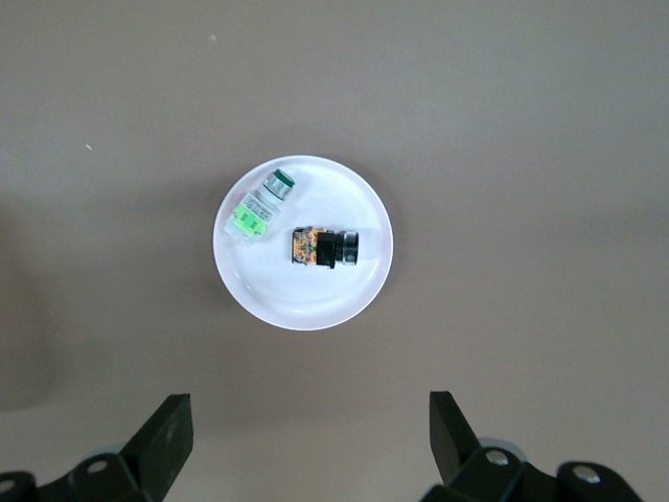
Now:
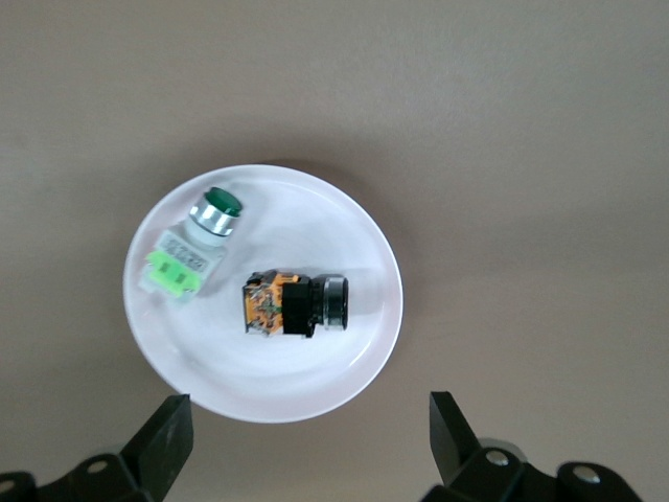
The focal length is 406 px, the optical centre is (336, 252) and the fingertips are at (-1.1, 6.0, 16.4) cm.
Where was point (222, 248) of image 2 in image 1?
[278, 209]
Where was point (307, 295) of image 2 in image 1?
[333, 239]
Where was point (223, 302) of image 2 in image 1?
[274, 246]
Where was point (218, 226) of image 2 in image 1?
[281, 192]
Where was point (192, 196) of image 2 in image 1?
[263, 174]
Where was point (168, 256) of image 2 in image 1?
[248, 210]
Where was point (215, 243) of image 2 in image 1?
[278, 203]
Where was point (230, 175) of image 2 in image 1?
[288, 161]
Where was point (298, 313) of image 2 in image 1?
[327, 250]
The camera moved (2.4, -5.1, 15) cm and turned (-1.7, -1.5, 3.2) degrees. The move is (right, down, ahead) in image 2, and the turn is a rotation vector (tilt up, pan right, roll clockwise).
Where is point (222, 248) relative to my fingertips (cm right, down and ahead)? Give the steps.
In image 1: (278, 209)
Lens distortion: small
With the camera's turn undone = (278, 209) rotated by (1.7, 1.5, -3.2) degrees = (286, 200)
Disparity in x = 286 − 222 = 64 px
Pixels from centre = 286 − 336 = -50 px
Depth = (focal length × move right − pixels from centre × move ahead) ÷ disparity = (406 × 2.4 − (-50) × 15) ÷ 64 = (974.4 − (-750)) ÷ 64 = 1724.4 ÷ 64 = 26.9 cm
Right of the camera = (x − centre x) × depth ÷ focal length = (222 − 336) × 26.9 ÷ 406 = -7.6 cm
Down from the camera = (y − centre y) × depth ÷ focal length = (248 − 252) × 26.9 ÷ 406 = -0.3 cm
From the fingertips = (right, down, depth) − fingertips = (-7.6, -0.3, 26.9) − (-1.1, 6.0, 16.4) = (-6.5, -6.3, 10.5) cm
Between the fingers? no
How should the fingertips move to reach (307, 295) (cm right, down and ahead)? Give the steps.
In image 1: (333, 239)
Lens distortion: small
With the camera's turn undone = (333, 239) rotated by (1.7, 1.5, -3.2) degrees = (343, 227)
Disparity in y = 227 − 295 = -68 px
Pixels from centre = 227 − 252 = -25 px
Depth = (focal length × move down − pixels from centre × move ahead) ÷ disparity = (406 × (-5.1) − (-25) × 15) ÷ (-68) = (-2070.6 − (-375)) ÷ (-68) = -1695.6 ÷ (-68) = 24.9 cm
Right of the camera = (x − centre x) × depth ÷ focal length = (307 − 336) × 24.9 ÷ 406 = -1.8 cm
Down from the camera = (y − centre y) × depth ÷ focal length = (295 − 252) × 24.9 ÷ 406 = 2.6 cm
From the fingertips = (right, down, depth) − fingertips = (-1.8, 2.6, 24.9) − (-1.1, 6.0, 16.4) = (-0.7, -3.4, 8.5) cm
Between the fingers? no
